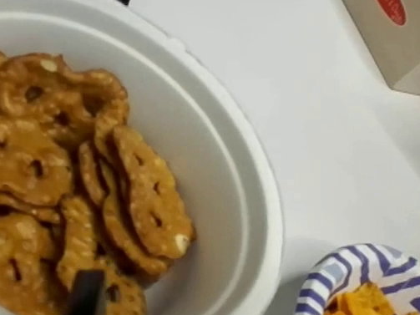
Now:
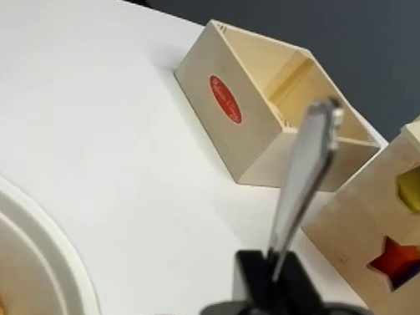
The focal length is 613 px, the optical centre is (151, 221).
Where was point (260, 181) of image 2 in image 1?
[416, 89]
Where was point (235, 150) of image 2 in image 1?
[392, 54]
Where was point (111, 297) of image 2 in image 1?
[288, 188]
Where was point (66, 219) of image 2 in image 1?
[243, 107]
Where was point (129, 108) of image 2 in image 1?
[289, 1]
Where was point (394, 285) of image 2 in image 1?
out of view
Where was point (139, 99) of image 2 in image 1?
out of view
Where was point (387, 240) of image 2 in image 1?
out of view
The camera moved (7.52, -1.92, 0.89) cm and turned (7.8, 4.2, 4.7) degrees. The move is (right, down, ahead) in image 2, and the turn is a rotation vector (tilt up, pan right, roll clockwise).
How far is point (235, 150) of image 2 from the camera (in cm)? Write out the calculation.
Same point in image 1: (392, 54)
Lens distortion: small
With the camera's turn undone = (392, 54) rotated by (-7.8, -4.2, -4.7) degrees = (325, 128)
Shift in x = 325 − 235 = 90 px
Pixels from centre = 325 − 151 = 174 px
Depth = (focal length × move right − pixels from centre × move ahead) ÷ shift = (613 × 7.52 − 174 × 0.89) ÷ 90 = (4609.76 − 154.86) ÷ 90 = 4454.9 ÷ 90 = 49.5 cm
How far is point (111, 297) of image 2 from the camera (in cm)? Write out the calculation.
Same point in image 1: (288, 188)
Lens distortion: small
With the camera's turn undone = (288, 188) rotated by (-7.8, -4.2, -4.7) degrees = (242, 262)
Shift in x = 242 − 111 = 131 px
Pixels from centre = 242 − 151 = 91 px
Depth = (focal length × move right − pixels from centre × move ahead) ÷ shift = (613 × 7.52 − 91 × 0.89) ÷ 131 = (4609.76 − 80.99) ÷ 131 = 4528.77 ÷ 131 = 34.6 cm
